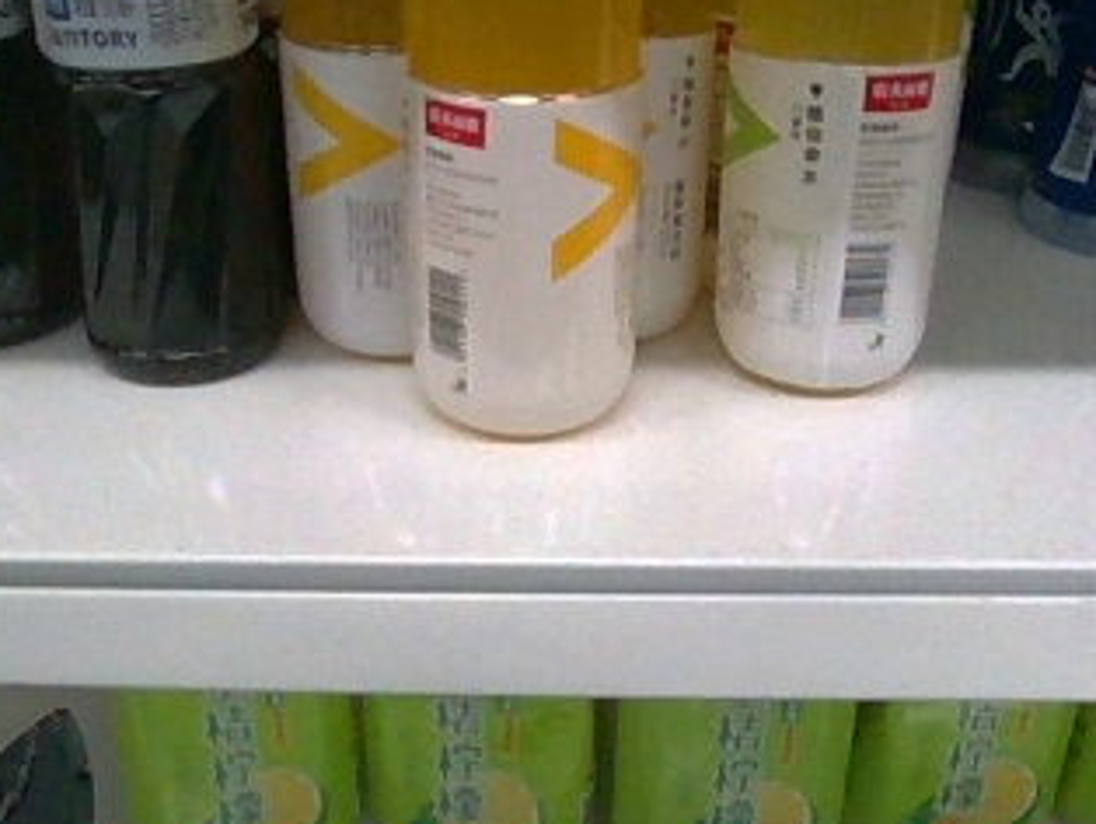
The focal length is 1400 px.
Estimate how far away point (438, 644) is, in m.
0.355
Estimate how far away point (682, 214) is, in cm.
43.5
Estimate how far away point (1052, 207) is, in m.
0.539
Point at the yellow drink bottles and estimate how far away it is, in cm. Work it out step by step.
Pixel: (518, 89)
Opposite edges: (413, 82), (640, 82)
Span in pixels = 640 - 413 = 227 px
Physical span ≈ 5.9 cm
Depth = focal length · physical span / span in pixels = 1400 · 5.9 / 227 = 36.4 cm
